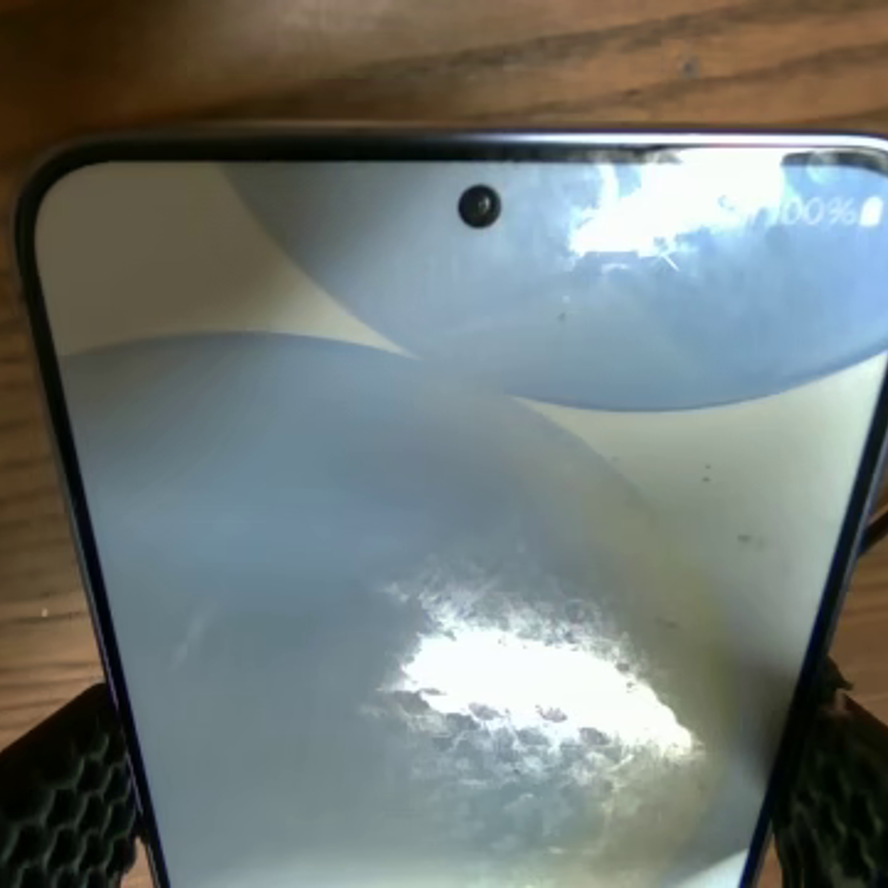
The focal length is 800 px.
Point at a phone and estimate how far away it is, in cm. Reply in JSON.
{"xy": [474, 497], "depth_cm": 7.7}
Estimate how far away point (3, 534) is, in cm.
15.3
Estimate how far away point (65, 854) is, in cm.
8.2
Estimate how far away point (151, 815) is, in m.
0.094
